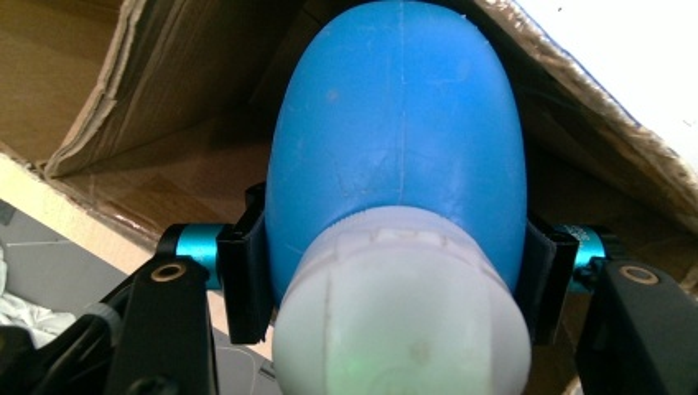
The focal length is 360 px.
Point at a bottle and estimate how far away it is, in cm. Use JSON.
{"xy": [367, 290], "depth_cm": 5.3}
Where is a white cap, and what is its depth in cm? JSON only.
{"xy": [400, 320], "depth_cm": 5.1}
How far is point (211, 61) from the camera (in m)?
0.135
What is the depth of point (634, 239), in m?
0.117
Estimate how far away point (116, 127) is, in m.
0.097
